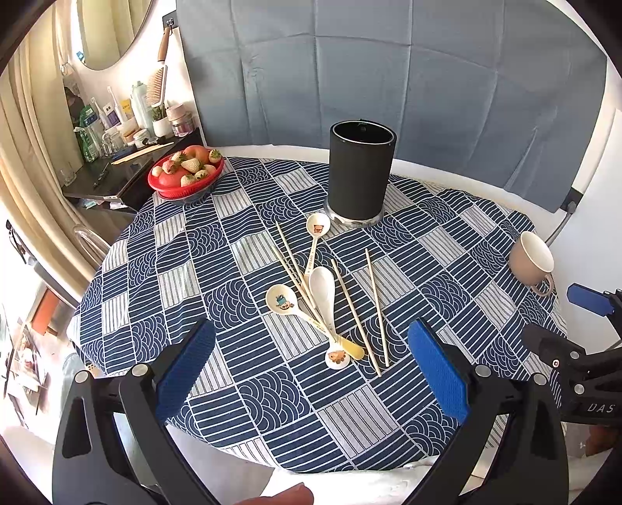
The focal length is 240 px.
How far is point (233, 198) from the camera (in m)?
0.490
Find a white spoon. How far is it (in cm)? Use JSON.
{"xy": [282, 300], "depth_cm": 33.5}
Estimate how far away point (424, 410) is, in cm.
22.9
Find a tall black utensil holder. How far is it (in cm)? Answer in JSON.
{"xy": [361, 146], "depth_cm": 31.0}
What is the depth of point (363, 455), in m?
0.201
